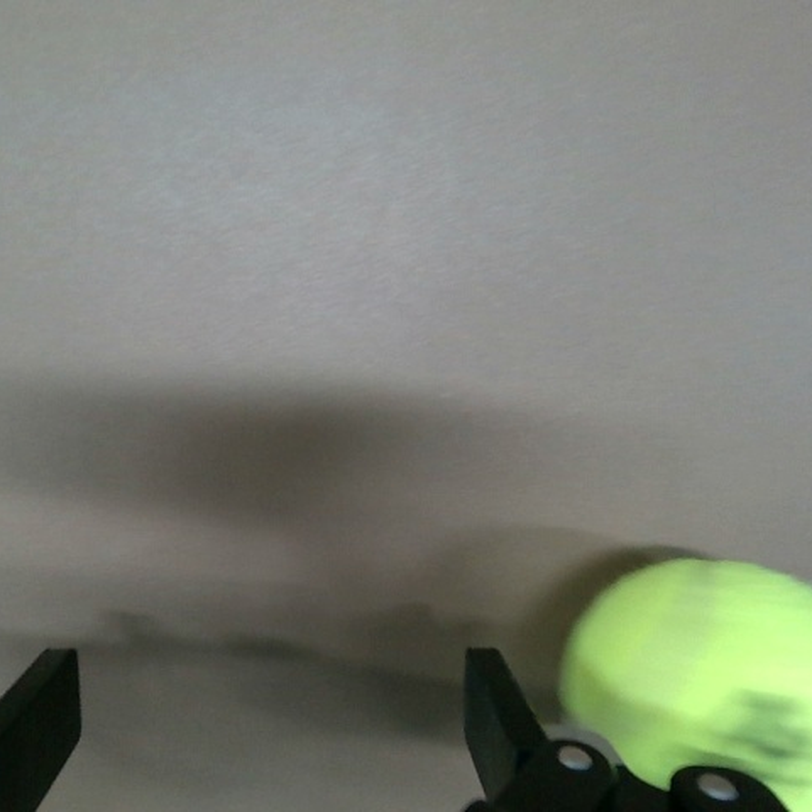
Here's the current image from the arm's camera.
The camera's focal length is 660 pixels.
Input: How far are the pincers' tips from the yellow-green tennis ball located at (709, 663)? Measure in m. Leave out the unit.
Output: 0.101
